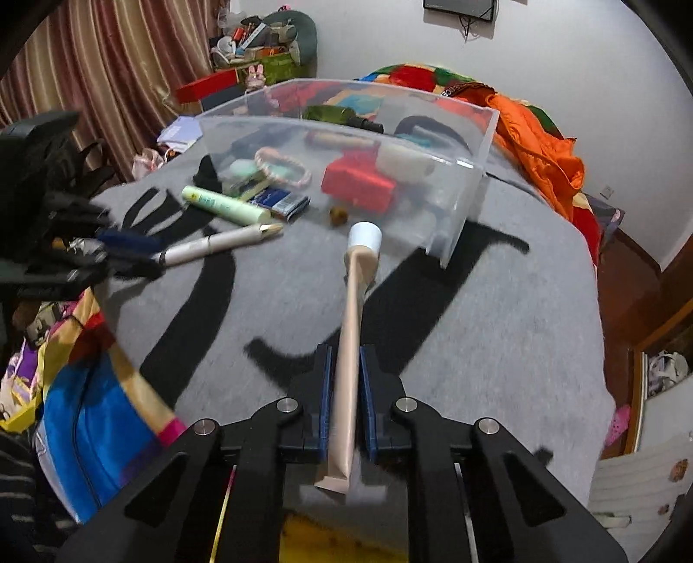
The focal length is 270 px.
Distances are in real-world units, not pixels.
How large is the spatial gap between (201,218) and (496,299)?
0.236 m

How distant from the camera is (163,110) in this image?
3.981ft

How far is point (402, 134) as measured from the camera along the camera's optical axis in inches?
10.05

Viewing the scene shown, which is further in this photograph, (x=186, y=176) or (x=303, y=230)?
(x=186, y=176)

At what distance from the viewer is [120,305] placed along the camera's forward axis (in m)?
0.148

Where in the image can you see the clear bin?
(458, 208)

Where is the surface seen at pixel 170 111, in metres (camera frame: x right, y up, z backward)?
(-1.176, 1.209, -1.260)

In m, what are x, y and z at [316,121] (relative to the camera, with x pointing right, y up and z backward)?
(-0.028, 0.192, -0.265)

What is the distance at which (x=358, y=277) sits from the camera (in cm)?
13.5

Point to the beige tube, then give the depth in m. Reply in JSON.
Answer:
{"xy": [348, 346], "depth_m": 0.105}

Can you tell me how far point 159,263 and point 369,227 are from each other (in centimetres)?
15.2

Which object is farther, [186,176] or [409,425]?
[186,176]

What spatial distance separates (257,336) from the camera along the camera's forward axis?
0.138 m

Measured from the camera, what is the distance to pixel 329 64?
1.433m

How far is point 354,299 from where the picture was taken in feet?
0.405

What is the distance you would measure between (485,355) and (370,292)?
78mm

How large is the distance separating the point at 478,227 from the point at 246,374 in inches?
7.54

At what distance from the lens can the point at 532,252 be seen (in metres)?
0.171

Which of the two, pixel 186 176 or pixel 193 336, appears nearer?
pixel 193 336
